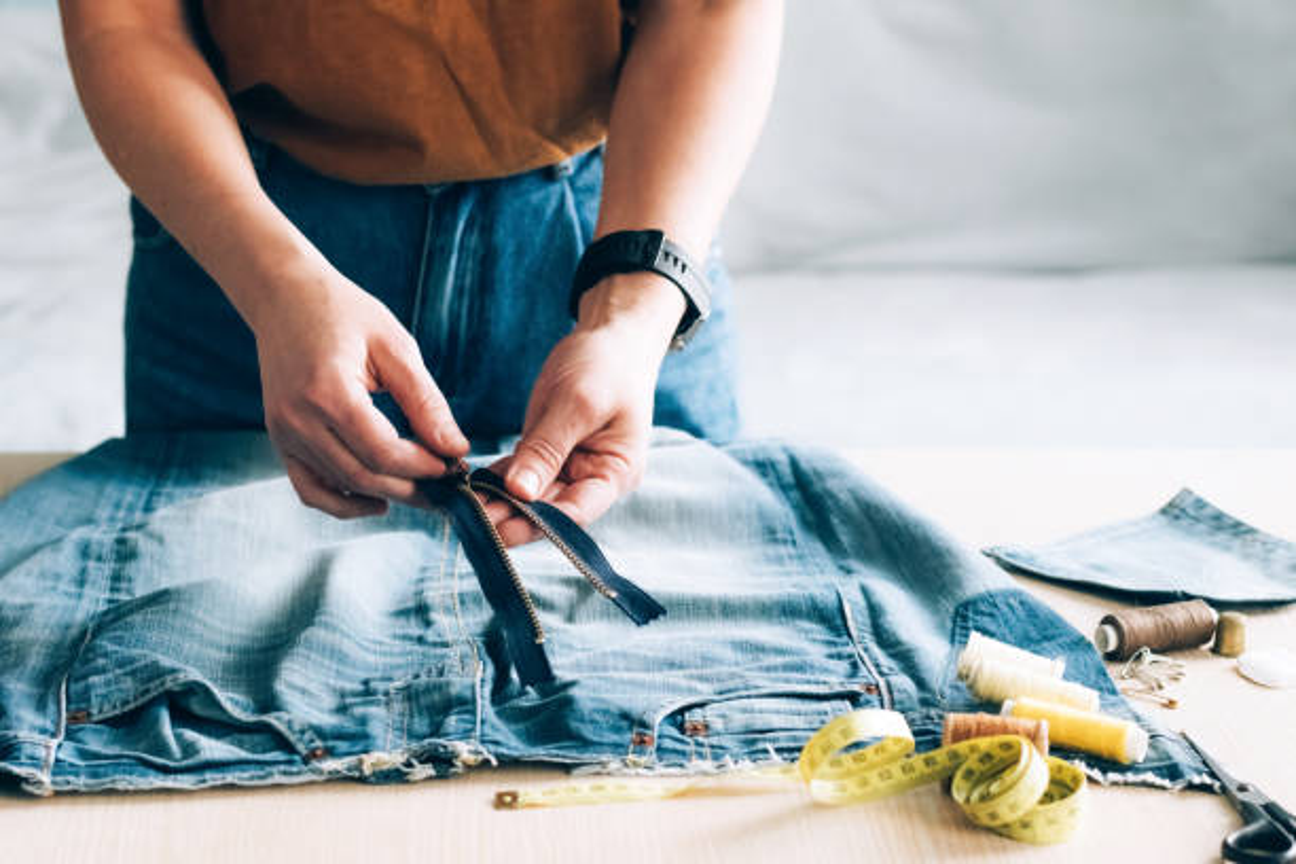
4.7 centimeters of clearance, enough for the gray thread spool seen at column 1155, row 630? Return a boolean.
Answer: true
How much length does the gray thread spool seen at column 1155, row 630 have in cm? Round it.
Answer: 6
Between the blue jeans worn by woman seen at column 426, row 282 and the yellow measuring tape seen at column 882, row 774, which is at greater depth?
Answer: blue jeans worn by woman
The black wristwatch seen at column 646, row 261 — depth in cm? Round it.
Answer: 111
